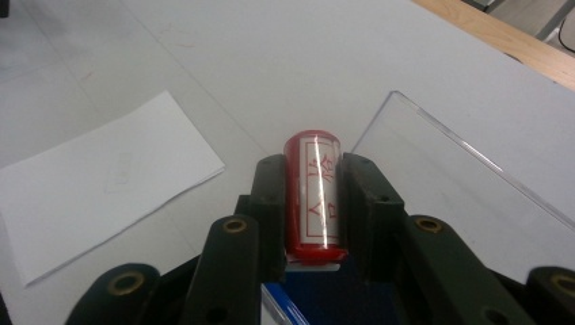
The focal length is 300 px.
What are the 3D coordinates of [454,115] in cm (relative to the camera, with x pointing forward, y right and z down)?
(28.3, 16.2, -4.5)

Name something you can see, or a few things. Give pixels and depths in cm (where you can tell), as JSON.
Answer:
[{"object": "red cylindrical stamp", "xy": [312, 197], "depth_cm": 9.1}, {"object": "clear plastic lid", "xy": [460, 183]}]

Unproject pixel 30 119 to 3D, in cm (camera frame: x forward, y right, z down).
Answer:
(26.0, -22.8, -3.8)

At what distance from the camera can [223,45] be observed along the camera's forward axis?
0.325 meters

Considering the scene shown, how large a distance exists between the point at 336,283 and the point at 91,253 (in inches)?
6.59

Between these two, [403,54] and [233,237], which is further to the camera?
[403,54]

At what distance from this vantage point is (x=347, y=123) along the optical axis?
0.894 feet

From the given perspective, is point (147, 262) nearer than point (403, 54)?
Yes

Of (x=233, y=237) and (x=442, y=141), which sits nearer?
(x=233, y=237)

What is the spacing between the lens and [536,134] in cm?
27.5

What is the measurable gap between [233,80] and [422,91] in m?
0.191

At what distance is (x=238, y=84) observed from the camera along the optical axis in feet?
0.963

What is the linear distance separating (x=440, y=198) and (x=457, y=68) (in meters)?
0.169

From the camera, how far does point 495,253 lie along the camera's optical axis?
0.702 ft

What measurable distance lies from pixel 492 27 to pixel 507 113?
7.26 inches

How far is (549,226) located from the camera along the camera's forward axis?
0.227 m

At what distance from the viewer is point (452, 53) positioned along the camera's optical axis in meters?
0.334

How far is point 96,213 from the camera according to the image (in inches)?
8.48
